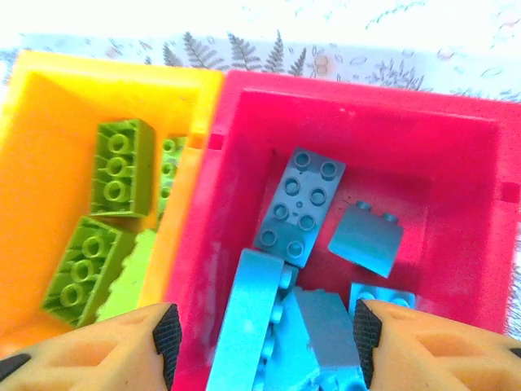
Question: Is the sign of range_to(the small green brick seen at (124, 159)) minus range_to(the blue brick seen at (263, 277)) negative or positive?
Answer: Positive

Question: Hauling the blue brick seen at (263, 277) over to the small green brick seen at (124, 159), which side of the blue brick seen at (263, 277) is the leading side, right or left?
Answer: Left

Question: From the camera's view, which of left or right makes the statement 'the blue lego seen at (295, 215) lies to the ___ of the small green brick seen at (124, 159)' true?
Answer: Right

